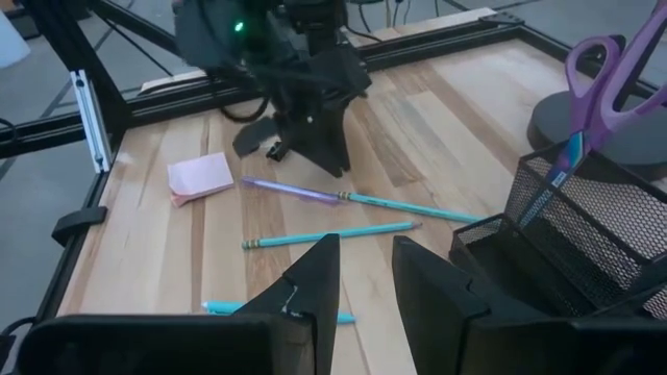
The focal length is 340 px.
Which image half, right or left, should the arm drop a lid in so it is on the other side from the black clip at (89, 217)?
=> Right
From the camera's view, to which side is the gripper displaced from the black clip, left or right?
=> Right
